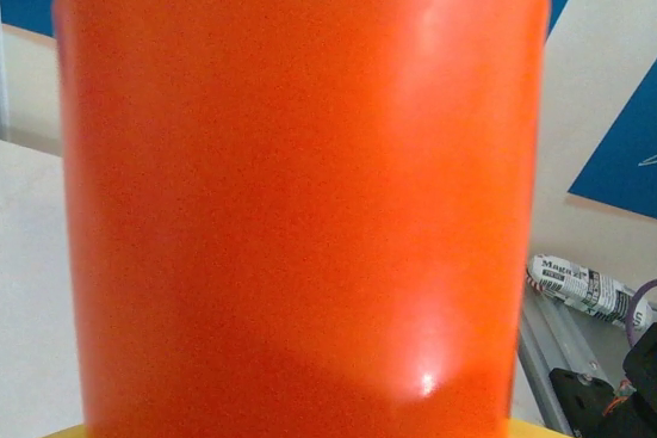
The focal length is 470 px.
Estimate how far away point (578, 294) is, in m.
0.597
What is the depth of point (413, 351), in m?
0.049
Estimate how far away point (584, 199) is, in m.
0.608
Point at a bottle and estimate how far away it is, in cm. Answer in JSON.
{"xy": [301, 254], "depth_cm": 4.7}
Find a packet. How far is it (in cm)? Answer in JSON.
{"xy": [581, 290], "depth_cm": 59.8}
